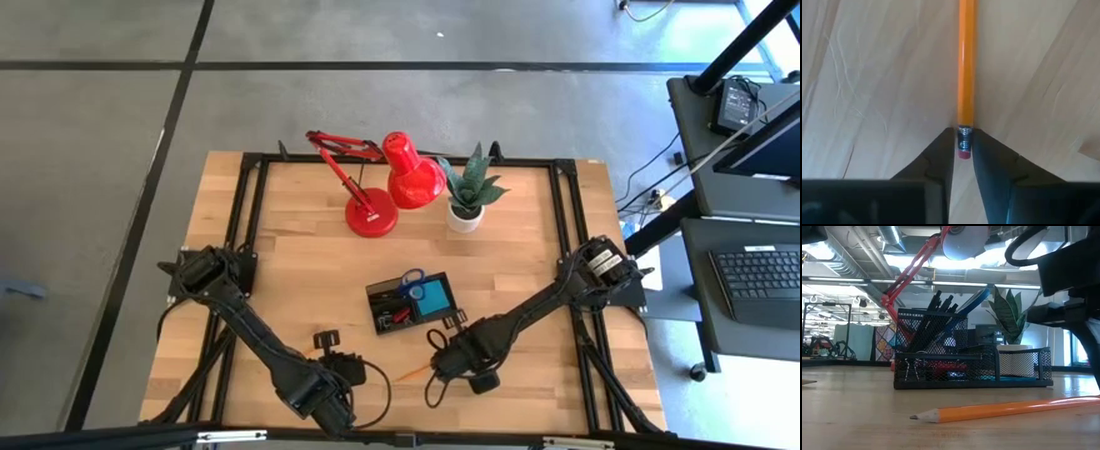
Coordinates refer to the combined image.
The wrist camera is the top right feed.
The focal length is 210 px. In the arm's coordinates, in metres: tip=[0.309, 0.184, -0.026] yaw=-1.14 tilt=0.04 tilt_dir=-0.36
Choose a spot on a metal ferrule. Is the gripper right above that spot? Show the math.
Metal ferrule: pixel (964, 134)
Spot straight below the gripper: (962, 145)
Gap right in the picture ≈ -0.002 m
Gap up in the picture ≈ 0.013 m
Picture right, in the arm's axes = (cos(yaw), sin(yaw)) = (cos(-1.14), sin(-1.14)) = (0.418, -0.909)
Picture up, in the arm's axes = (-sin(yaw), cos(yaw)) = (0.909, 0.418)
Move = gap right · picture right + gap up · picture up = -0.002 · (0.418, -0.909) + 0.013 · (0.909, 0.418) = (0.011, 0.007) m
New position = tip + move = (0.309, 0.184) + (0.011, 0.007) = (0.320, 0.191) m
Length of the move = √(0.011² + 0.007²) = 0.013 m
Lined up (within 0.02 m)? 0.013 < 0.02, so yes
